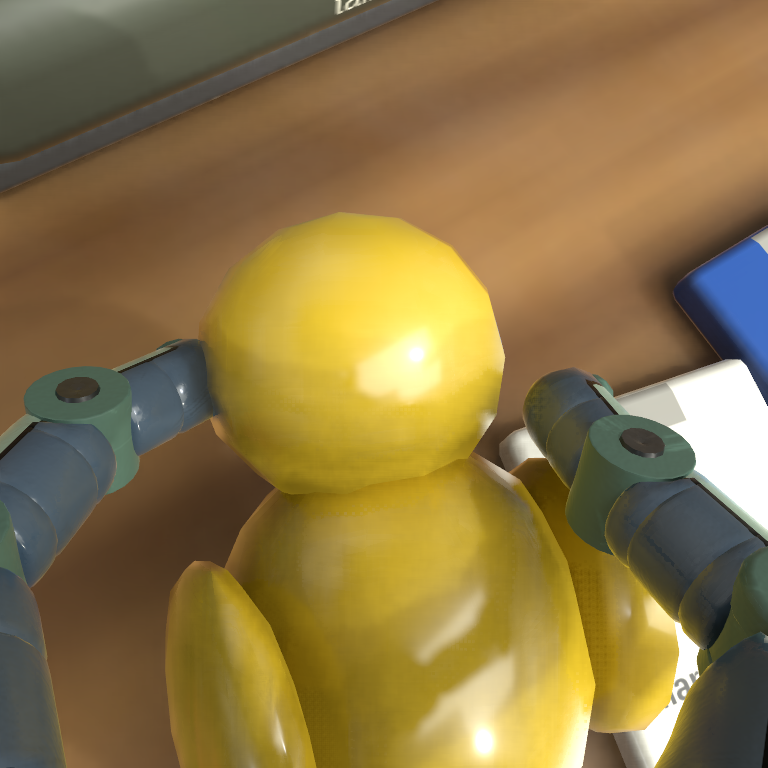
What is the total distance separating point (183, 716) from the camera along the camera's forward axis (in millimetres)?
74

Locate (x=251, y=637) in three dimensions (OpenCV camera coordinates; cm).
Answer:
(-1.3, 2.4, 6.9)

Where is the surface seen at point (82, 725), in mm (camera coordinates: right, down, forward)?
(-54, 61, 128)

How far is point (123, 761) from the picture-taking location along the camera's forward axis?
0.416 ft

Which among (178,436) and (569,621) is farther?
(178,436)

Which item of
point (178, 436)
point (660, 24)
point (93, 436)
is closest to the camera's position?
point (93, 436)

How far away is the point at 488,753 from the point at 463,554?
21mm

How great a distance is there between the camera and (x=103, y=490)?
0.242 ft

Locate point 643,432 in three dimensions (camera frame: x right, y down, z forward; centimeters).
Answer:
(2.8, 0.5, 7.8)

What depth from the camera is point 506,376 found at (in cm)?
15.8

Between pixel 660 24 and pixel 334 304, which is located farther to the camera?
pixel 660 24

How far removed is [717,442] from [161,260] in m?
0.12

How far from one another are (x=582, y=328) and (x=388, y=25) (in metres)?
0.09

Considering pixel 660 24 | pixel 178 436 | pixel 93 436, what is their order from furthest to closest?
pixel 660 24
pixel 178 436
pixel 93 436

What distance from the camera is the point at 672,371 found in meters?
0.16

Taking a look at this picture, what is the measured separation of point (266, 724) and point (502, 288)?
11.9cm

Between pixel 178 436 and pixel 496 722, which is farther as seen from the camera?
pixel 178 436

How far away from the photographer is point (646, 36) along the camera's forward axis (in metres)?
0.19

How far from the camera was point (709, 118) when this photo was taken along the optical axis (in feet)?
0.62

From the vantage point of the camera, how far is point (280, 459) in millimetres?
81

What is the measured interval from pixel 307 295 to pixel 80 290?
0.10m

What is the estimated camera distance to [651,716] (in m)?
0.09

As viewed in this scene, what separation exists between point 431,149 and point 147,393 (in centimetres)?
11.8
